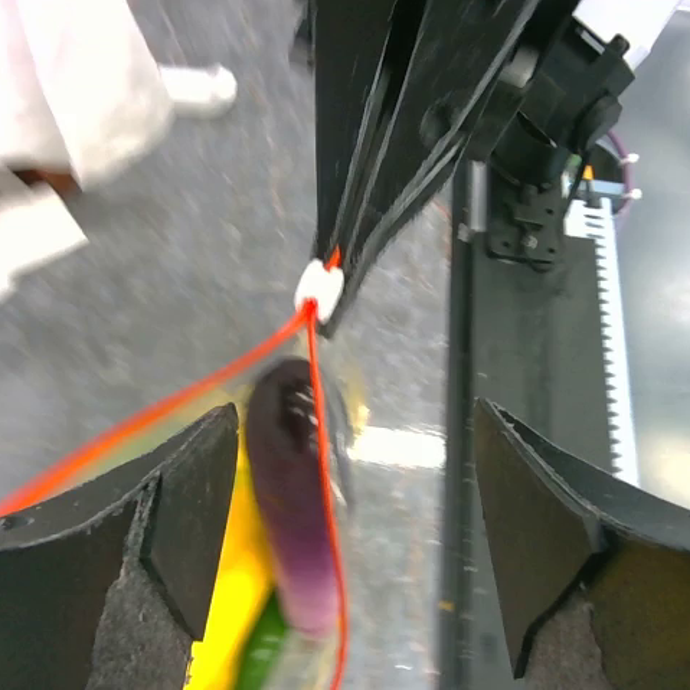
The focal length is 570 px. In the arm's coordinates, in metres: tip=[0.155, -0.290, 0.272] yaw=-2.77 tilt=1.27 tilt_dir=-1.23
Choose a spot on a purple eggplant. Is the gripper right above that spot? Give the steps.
Purple eggplant: pixel (281, 429)
Spot straight below the gripper: (327, 518)
Gap right in the image ≈ -0.024 m
Gap up in the image ≈ 0.017 m
Image right, in the arm's axes = (cos(yaw), sin(yaw)) = (cos(-2.77), sin(-2.77)) = (-0.932, -0.363)
Image up, in the arm's axes = (-sin(yaw), cos(yaw)) = (0.363, -0.932)
Move = gap right × image right + gap up × image up = -0.024 × (-0.932, -0.363) + 0.017 × (0.363, -0.932) = (0.029, -0.007) m
Target = tip + move = (0.155, -0.290) + (0.029, -0.007) = (0.184, -0.297) m
Length of the move = √(0.029² + (-0.007)²) = 0.030 m
Lined up (within 0.02 m)? 0.030 ≥ 0.02, so no
